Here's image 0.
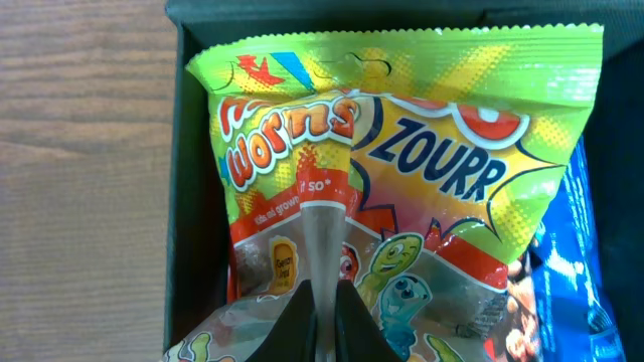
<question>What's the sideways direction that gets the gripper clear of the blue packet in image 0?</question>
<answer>left</answer>
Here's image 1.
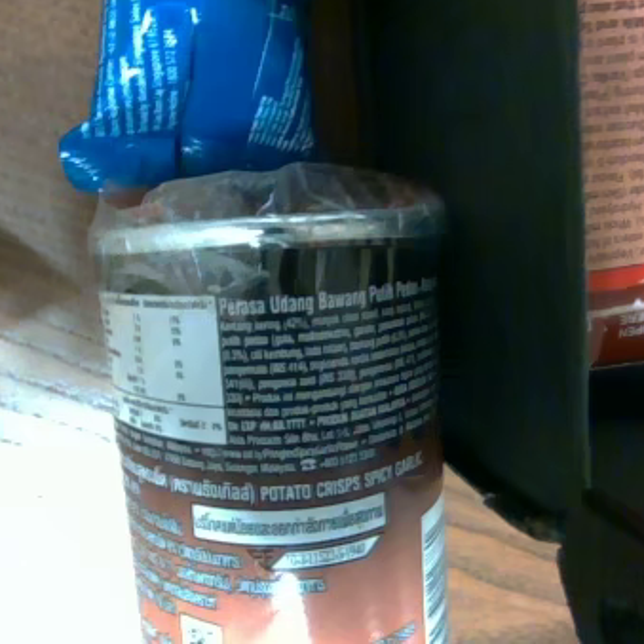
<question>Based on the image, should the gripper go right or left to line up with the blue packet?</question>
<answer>left</answer>
